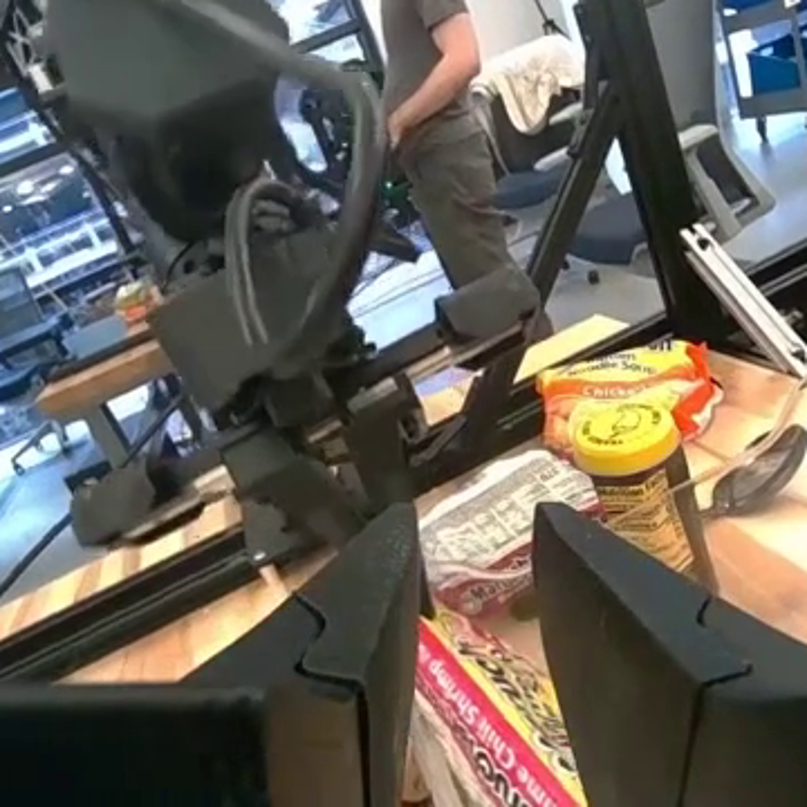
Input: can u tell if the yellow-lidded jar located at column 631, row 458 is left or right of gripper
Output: Going by the photo, right.
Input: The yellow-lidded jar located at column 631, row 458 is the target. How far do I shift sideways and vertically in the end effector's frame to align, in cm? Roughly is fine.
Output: Move the gripper 9 cm right and 8 cm down.
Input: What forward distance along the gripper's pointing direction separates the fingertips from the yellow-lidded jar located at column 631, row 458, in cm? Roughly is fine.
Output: Around 21 cm to go.
